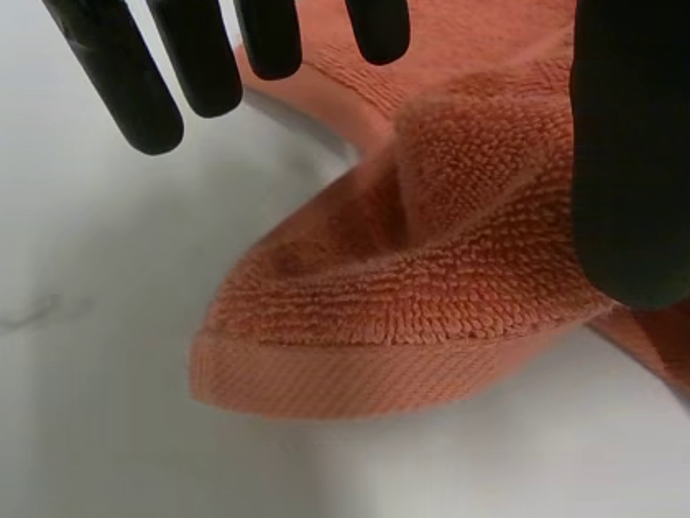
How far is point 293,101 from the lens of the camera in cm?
22.6

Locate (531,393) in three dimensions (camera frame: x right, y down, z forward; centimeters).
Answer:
(4.4, 3.2, 15.2)

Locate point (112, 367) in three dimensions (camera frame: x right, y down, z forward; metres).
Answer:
(-0.059, 0.027, 0.168)

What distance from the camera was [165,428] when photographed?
6.13 inches

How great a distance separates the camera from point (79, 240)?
0.197 metres

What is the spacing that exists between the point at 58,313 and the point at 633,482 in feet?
0.496

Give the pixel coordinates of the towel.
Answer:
(464, 265)

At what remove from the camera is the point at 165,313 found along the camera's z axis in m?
0.176

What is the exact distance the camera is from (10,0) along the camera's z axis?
0.997 ft

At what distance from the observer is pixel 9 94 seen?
0.833 ft

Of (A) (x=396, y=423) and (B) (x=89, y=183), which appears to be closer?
(A) (x=396, y=423)

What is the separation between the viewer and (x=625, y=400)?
15.1cm

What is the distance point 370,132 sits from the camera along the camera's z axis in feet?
0.690

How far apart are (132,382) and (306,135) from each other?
9.9cm

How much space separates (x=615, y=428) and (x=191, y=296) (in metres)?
0.112

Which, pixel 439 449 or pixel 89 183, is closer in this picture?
pixel 439 449

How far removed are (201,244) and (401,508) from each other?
94 mm
